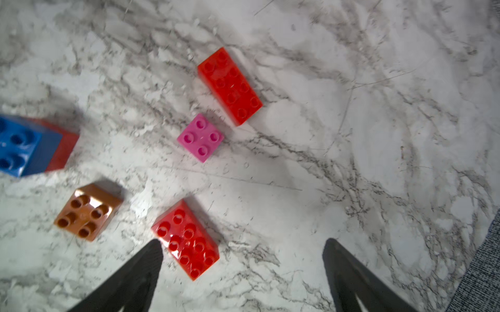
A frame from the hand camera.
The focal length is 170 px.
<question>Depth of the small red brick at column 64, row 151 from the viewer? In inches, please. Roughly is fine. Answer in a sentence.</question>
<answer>Looking through the camera, the small red brick at column 64, row 151 is about 6 in away.</answer>
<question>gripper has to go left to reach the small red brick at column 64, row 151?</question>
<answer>yes</answer>
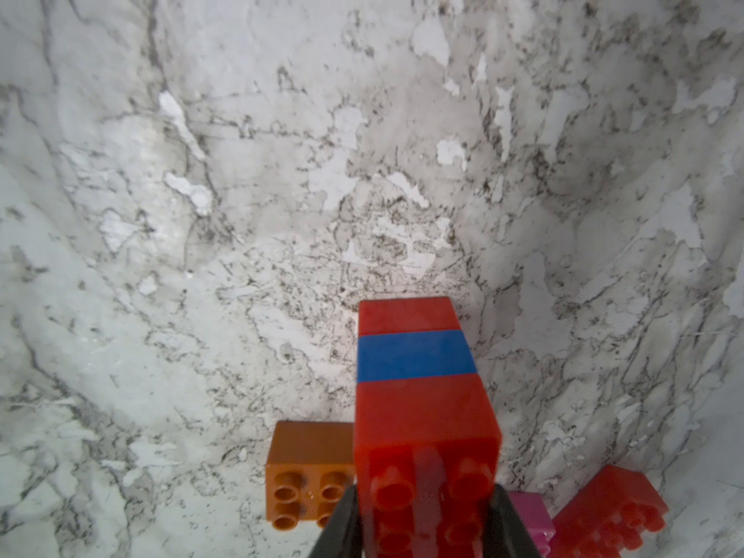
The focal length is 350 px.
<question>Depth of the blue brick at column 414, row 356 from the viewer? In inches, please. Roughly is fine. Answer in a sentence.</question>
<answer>Looking through the camera, the blue brick at column 414, row 356 is about 4 in away.</answer>
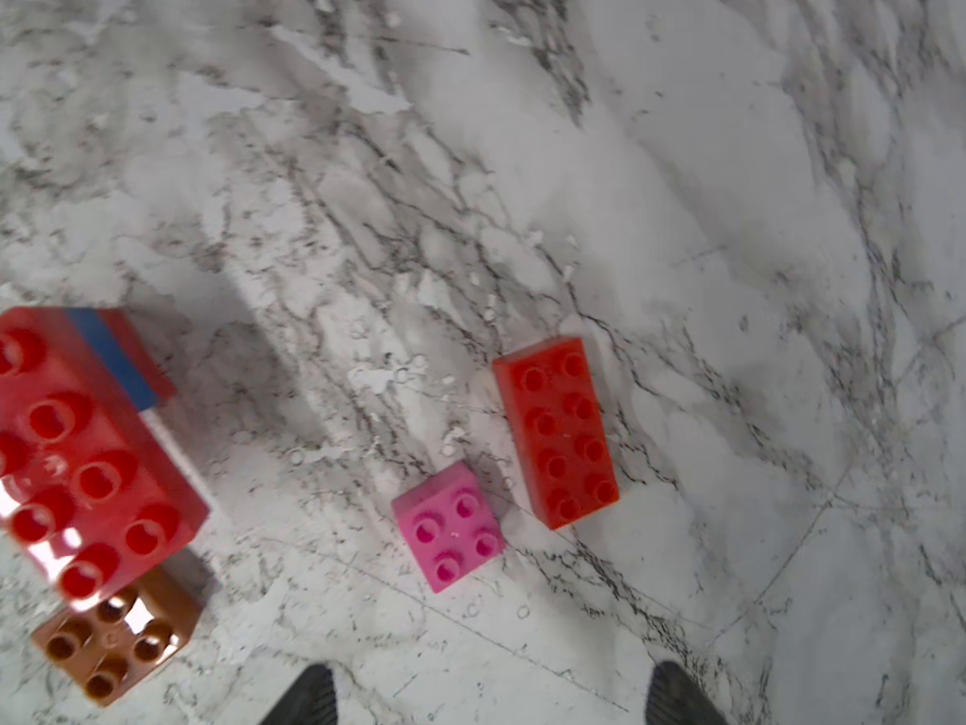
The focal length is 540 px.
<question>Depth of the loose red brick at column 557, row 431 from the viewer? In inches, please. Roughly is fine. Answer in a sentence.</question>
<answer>Looking through the camera, the loose red brick at column 557, row 431 is about 8 in away.</answer>
